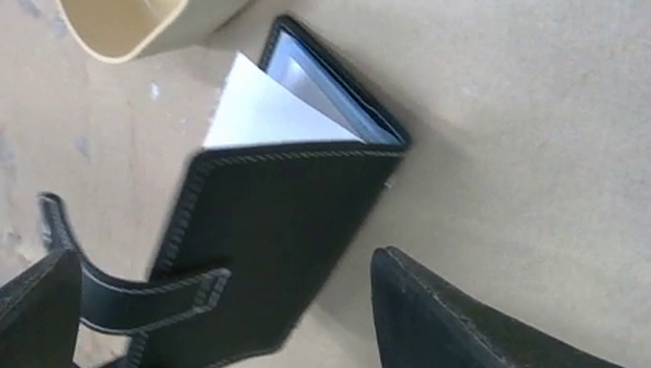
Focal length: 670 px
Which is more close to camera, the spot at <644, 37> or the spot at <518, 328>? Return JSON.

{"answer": "spot at <518, 328>"}

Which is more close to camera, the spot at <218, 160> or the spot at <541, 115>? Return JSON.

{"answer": "spot at <218, 160>"}

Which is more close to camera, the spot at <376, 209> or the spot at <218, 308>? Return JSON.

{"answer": "spot at <218, 308>"}

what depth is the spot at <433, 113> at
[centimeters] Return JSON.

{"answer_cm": 22.6}

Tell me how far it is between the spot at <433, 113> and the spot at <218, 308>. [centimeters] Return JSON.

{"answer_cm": 9.4}

